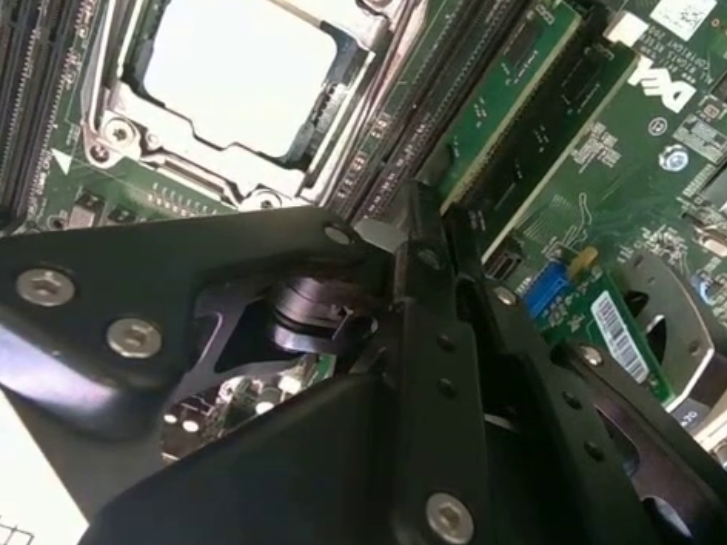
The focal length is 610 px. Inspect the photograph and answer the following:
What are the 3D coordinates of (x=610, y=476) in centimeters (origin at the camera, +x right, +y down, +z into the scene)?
(3.4, 2.8, 8.2)

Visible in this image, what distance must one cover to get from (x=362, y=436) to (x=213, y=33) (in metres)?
0.12

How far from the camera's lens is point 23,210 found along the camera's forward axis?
0.20 metres

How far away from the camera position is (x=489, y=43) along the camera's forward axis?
15.8 centimetres

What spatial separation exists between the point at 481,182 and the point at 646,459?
89 millimetres

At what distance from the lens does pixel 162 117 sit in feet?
0.56

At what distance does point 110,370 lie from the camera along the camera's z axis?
70 millimetres

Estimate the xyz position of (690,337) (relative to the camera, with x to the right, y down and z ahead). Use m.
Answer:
(0.074, 0.015, 0.136)

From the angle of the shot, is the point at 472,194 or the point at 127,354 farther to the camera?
the point at 472,194

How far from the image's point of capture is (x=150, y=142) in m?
0.18

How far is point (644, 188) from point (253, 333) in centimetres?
13.0

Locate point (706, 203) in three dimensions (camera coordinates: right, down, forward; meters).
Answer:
(0.105, -0.021, 0.181)

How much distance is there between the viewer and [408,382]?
0.273 ft

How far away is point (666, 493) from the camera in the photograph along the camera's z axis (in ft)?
0.33

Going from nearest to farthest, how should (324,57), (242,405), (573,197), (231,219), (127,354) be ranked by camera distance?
1. (127,354)
2. (231,219)
3. (324,57)
4. (573,197)
5. (242,405)

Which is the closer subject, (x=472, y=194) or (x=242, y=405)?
(x=472, y=194)

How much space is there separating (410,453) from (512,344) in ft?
0.15

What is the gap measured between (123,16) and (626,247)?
0.16m

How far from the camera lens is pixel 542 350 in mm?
116

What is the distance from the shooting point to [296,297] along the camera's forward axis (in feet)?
0.37

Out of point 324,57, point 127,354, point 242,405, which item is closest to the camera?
point 127,354

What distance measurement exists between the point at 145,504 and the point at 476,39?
138 millimetres

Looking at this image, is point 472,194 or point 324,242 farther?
point 472,194
